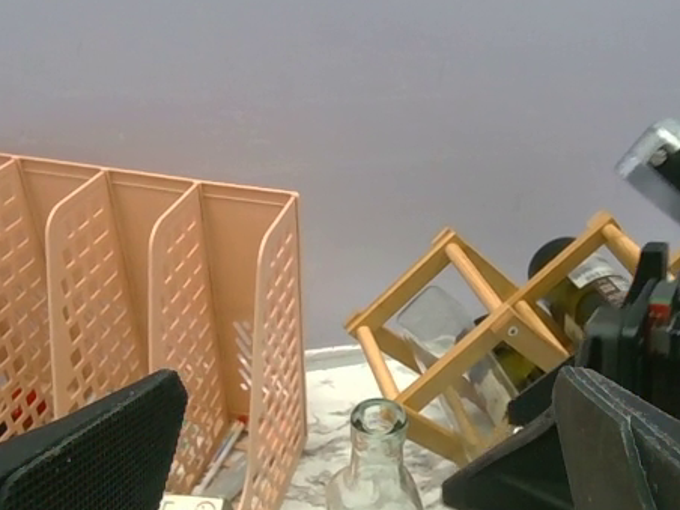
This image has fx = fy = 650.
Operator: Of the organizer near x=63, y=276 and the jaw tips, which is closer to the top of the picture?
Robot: the organizer near x=63, y=276
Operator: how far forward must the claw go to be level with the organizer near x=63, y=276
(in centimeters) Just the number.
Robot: 25.0
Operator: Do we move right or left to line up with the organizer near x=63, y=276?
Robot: left
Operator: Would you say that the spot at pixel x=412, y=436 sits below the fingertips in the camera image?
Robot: yes
